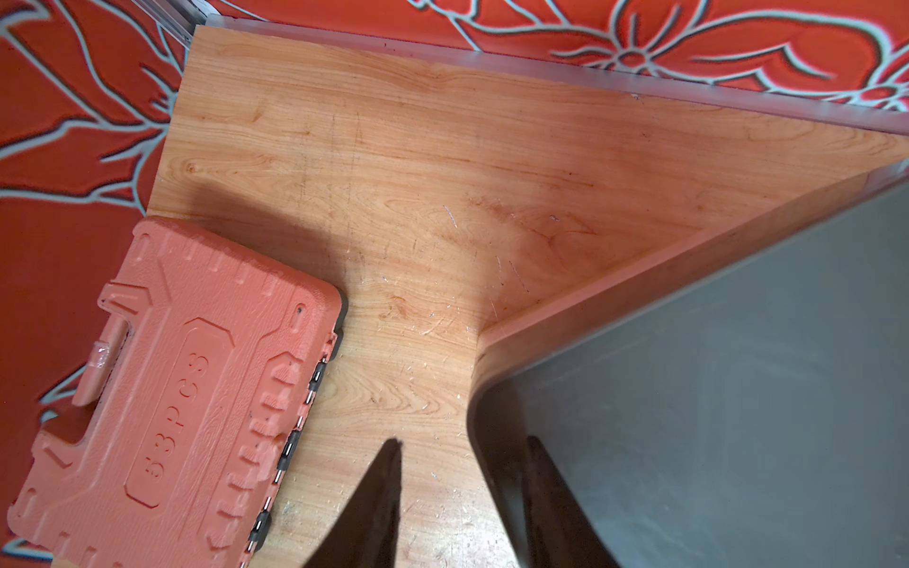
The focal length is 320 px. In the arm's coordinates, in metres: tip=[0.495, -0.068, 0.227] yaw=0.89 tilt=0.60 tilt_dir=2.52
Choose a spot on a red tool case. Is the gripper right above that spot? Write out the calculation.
Red tool case: at (216, 346)
Spot straight below the gripper: (468, 362)
Error right in the picture ≈ -0.206 m
Error up in the picture ≈ 0.020 m
Picture right, in the arm's axes = (cos(yaw), sin(yaw)) = (cos(0.89), sin(0.89)) = (0.629, 0.777)
Picture up, in the arm's axes = (-sin(yaw), cos(yaw)) = (-0.777, 0.629)
Move = error right × picture right + error up × picture up = -0.206 × (0.629, 0.777) + 0.020 × (-0.777, 0.629) = (-0.145, -0.147) m
New position = tip + move = (0.495, -0.068) + (-0.145, -0.147) = (0.350, -0.215) m
Distance to move = √((-0.145)² + (-0.147)²) = 0.206 m
Lined up (within 0.02 m)? 0.206 ≥ 0.02, so no
